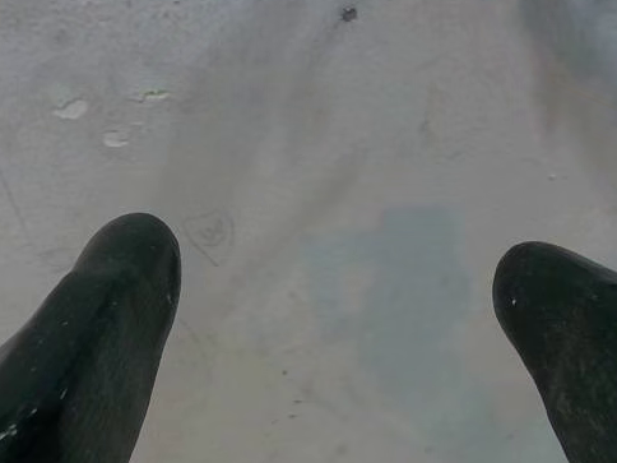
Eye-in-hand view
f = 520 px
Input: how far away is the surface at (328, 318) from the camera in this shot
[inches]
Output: 15.2 inches
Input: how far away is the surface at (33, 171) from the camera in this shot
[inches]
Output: 11.3 inches
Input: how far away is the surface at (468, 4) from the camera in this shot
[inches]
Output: 10.9 inches
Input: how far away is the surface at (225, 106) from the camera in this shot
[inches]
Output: 11.3 inches
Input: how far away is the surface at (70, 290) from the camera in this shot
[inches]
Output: 2.9 inches
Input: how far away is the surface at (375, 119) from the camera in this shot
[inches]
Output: 12.0 inches
